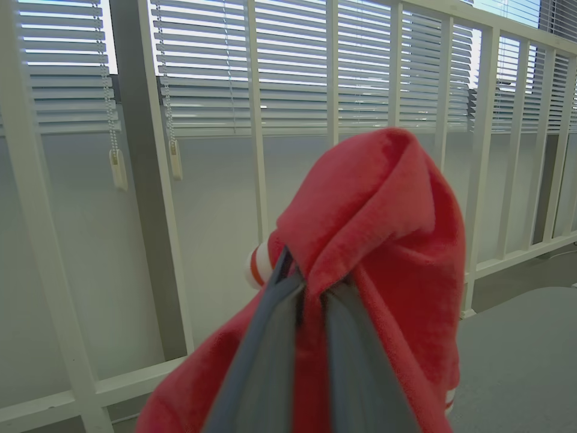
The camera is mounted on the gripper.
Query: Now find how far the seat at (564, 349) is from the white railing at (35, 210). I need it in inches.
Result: 35.3 in.
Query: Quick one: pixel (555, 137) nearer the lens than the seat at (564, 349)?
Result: No.
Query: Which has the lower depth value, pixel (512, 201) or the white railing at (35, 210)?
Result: The white railing at (35, 210).
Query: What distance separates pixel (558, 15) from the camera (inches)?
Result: 44.5 in.
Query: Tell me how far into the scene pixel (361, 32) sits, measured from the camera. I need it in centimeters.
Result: 72.2 cm.
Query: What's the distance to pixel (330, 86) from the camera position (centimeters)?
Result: 69.7 cm.
